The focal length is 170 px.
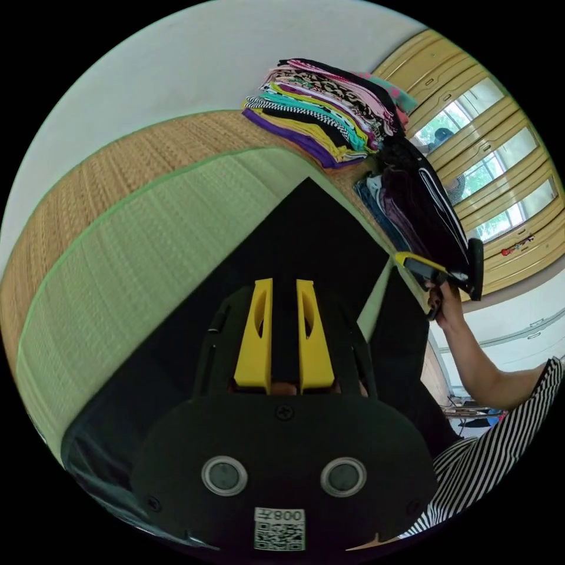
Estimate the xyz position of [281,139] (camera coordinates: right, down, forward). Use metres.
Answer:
(-0.015, -0.551, 0.465)

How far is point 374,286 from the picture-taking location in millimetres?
394

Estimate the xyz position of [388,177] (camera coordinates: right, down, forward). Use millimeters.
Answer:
(339, -363, 407)

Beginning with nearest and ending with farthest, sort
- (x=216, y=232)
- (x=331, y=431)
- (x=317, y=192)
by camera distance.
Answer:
1. (x=331, y=431)
2. (x=216, y=232)
3. (x=317, y=192)

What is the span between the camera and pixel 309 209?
377mm

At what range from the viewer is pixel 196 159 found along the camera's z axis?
293mm

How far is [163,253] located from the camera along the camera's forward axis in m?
0.212

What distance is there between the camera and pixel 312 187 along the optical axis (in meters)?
0.417

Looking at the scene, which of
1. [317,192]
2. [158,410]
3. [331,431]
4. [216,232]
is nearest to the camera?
[331,431]

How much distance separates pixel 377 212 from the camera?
50.0 centimetres

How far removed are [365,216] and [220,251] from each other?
49.1 cm

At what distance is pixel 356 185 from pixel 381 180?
0.126 m

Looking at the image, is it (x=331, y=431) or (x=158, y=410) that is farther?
(x=158, y=410)

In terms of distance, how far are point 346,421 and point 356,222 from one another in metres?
0.513

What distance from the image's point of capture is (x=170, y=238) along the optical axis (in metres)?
0.223

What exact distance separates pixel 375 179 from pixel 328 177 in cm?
16.4

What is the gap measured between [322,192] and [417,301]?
0.484 meters

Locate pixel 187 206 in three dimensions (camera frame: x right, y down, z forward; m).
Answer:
(-0.179, -0.149, 0.251)

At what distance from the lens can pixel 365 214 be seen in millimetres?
508

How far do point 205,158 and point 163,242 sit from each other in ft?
0.856

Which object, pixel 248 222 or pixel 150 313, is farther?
pixel 248 222

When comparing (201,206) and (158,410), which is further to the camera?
(201,206)

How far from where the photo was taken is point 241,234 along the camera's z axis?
28.0 centimetres
